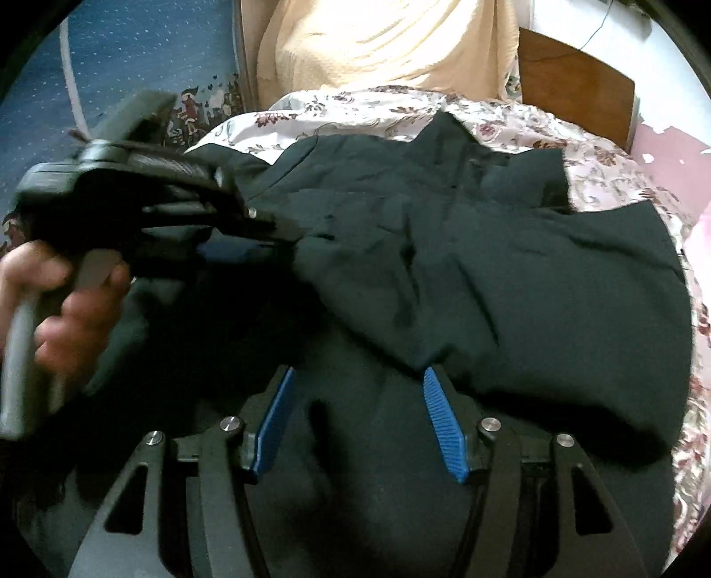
> Is the spot at <237, 163> set back farther from the camera than the spot at <189, 138>?
No.
> Is the spot at <366, 165> set back farther from the camera than the spot at <460, 88>?
No.
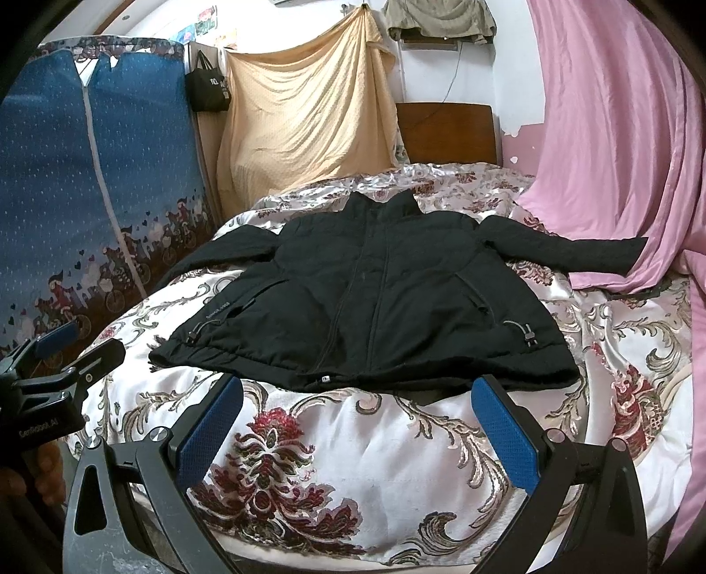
> Is the spot at <463, 83> set back farther from the camera than the spot at <362, 452>?
Yes.
> Is the spot at <460, 201> set back farther from the camera than the spot at <243, 158>?
No.
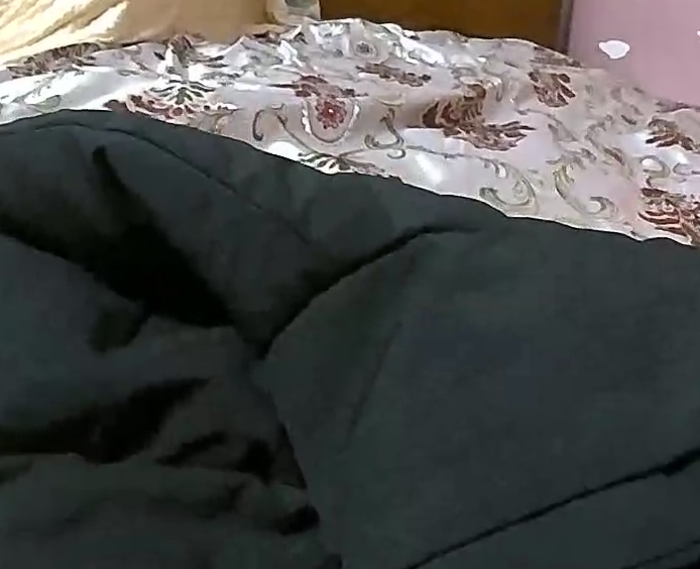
> Is the spot at <423, 277> set back farther from the camera than the spot at <550, 383>?
Yes.
> Is the spot at <47, 439> set back farther from the camera than the spot at <296, 82>?
No.
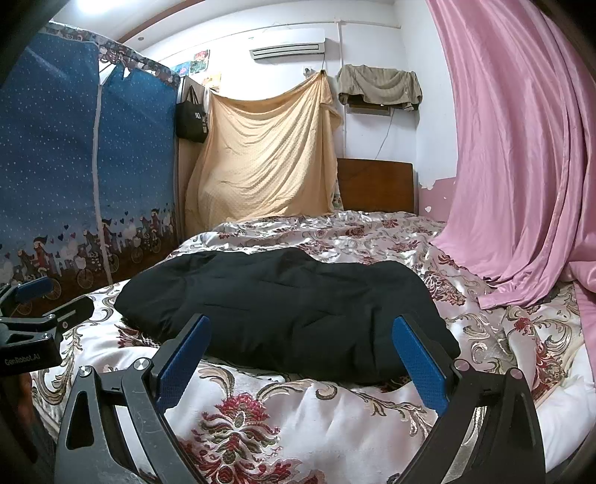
> Is the spot at <339, 209> set back farther from the camera than the spot at <450, 147>?
Yes.
> Is the spot at <114, 257> set back farther from the camera than the spot at <456, 343>?
Yes.
